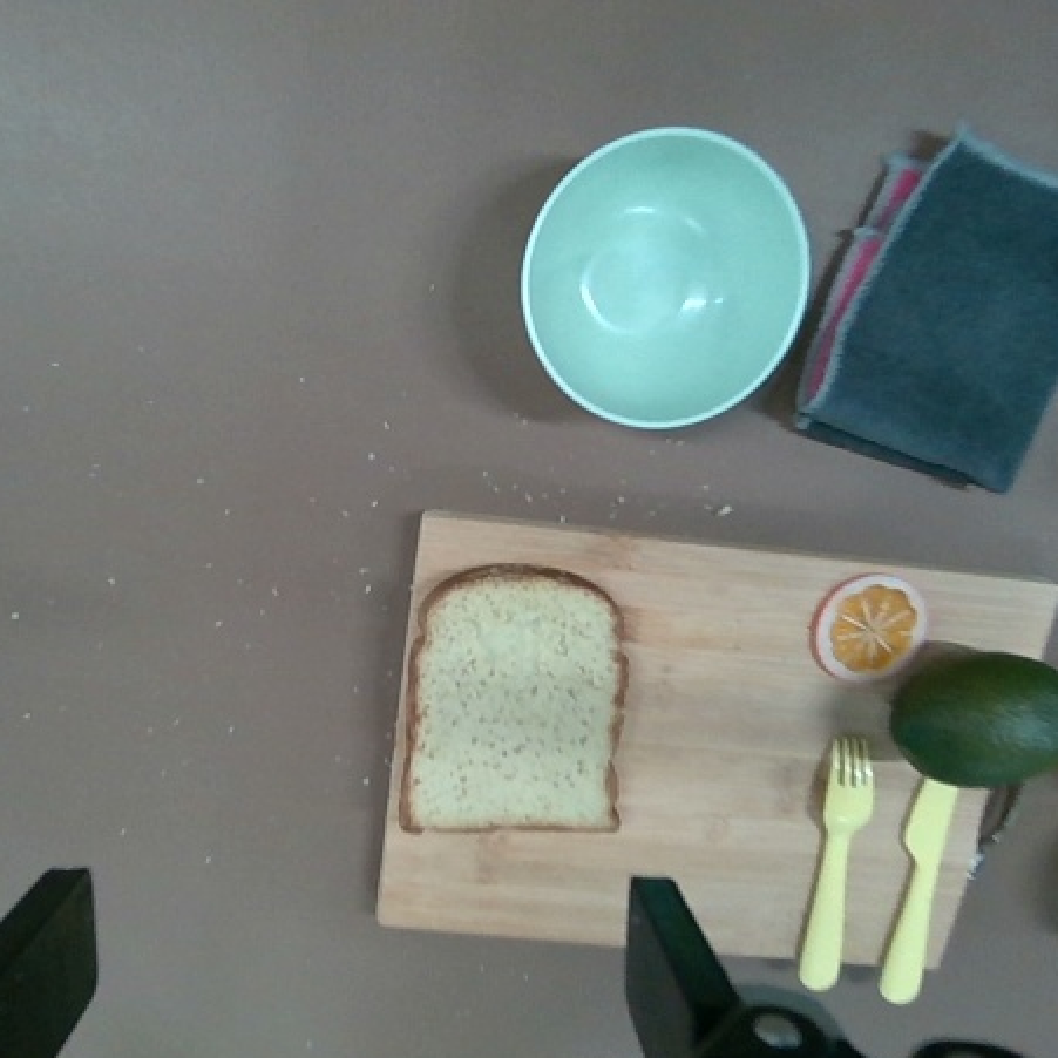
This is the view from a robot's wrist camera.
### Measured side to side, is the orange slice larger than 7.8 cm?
no

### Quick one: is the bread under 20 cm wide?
yes

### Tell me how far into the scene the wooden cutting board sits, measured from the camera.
Its depth is about 47.1 cm.

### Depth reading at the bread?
It's roughly 44.9 cm from the lens.

